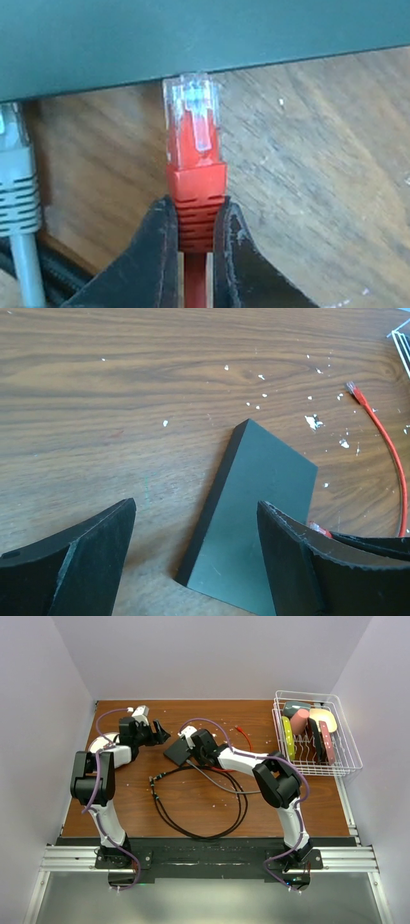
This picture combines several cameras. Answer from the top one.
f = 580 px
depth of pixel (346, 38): 144 mm.
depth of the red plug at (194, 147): 134 mm.
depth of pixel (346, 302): 182 mm.
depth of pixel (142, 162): 164 mm.
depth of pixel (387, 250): 182 mm.
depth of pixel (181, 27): 137 mm.
